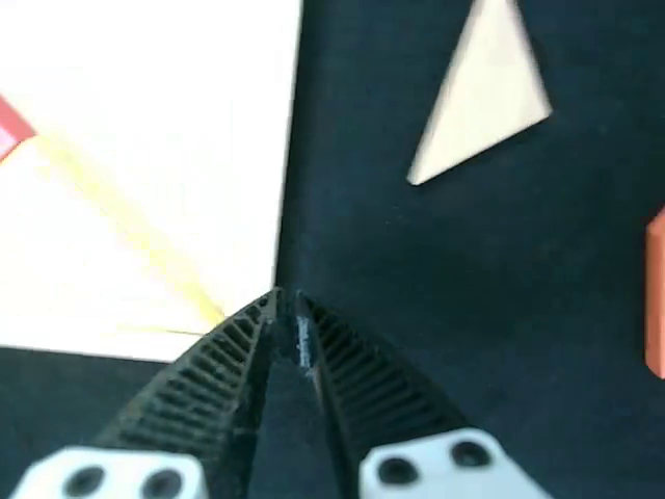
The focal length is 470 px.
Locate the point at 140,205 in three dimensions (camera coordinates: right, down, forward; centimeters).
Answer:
(-5.1, -1.0, 13.0)

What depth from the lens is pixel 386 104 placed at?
12.1 centimetres

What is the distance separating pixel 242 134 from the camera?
0.400 ft

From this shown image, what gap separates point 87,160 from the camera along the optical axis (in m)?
0.126

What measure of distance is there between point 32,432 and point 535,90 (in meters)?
0.190

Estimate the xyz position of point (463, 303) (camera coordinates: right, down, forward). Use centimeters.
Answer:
(4.1, 1.8, 14.3)

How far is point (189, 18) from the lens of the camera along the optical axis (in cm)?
11.2

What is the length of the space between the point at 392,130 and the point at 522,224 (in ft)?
0.150

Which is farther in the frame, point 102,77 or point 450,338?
point 450,338

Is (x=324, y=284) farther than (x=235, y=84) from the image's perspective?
Yes

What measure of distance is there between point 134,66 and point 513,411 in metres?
0.154

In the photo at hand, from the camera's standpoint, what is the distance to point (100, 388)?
0.156 m

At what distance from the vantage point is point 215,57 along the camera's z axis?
0.115 metres

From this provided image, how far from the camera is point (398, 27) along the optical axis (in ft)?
0.373

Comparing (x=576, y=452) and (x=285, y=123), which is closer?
(x=285, y=123)

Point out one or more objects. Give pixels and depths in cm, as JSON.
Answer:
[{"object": "white triangle", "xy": [482, 95], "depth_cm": 11.2}]

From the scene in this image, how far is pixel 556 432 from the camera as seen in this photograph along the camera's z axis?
0.162 metres
